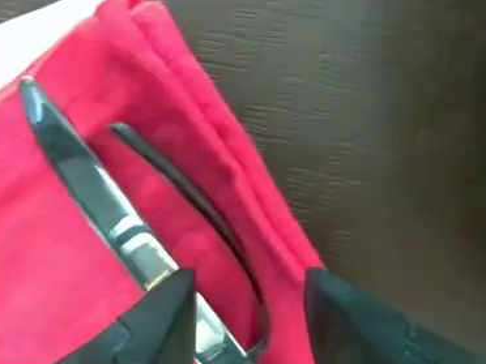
Suppose the image is rotated so its right edge becomes the top edge. Would the knife at (116, 221) be below or above the white card at (12, 42)?
above

If the image were spun a whole turn in its own plane, would the white card at (12, 42) lie to the left or right of the knife at (116, 221)?
left

